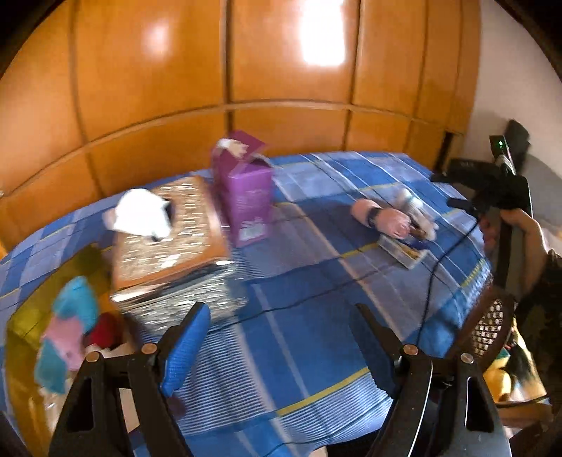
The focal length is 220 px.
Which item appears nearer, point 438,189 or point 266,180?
point 266,180

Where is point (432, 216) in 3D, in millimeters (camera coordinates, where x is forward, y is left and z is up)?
(419, -367, 68)

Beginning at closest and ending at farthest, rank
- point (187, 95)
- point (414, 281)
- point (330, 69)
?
point (414, 281)
point (187, 95)
point (330, 69)

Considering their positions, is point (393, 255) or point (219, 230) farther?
point (393, 255)

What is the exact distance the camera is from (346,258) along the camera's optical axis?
310 millimetres

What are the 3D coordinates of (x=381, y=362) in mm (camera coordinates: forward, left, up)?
(71, -41, -47)

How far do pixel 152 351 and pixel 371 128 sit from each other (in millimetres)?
839

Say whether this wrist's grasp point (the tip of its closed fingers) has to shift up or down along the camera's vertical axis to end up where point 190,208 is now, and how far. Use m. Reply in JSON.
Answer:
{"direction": "up", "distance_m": 0.072}

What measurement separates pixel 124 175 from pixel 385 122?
0.88 meters

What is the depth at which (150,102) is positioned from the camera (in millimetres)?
346

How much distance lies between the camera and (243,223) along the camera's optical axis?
0.29 meters

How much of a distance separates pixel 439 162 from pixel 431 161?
0.09m

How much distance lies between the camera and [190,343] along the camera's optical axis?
8.5 centimetres

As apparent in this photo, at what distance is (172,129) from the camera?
0.42 meters

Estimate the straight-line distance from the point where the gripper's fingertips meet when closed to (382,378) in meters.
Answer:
0.08

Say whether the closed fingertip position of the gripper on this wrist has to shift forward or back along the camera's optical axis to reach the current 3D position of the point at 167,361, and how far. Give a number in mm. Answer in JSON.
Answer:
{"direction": "back", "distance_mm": 66}

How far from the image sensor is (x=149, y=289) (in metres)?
0.15

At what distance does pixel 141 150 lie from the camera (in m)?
0.41

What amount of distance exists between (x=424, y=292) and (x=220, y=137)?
0.55m

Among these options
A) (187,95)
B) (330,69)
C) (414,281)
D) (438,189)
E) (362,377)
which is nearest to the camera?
(362,377)

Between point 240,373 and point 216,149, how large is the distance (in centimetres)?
28.1

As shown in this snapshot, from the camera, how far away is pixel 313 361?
19.9 cm

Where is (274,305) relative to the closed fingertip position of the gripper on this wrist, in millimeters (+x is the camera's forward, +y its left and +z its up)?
(116, 6, -36)

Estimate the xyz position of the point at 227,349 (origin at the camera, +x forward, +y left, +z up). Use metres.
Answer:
(0.203, 0.054, -0.110)

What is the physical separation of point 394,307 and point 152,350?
0.900 ft

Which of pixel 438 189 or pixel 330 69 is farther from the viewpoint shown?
pixel 438 189

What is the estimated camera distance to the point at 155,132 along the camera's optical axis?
1.321ft
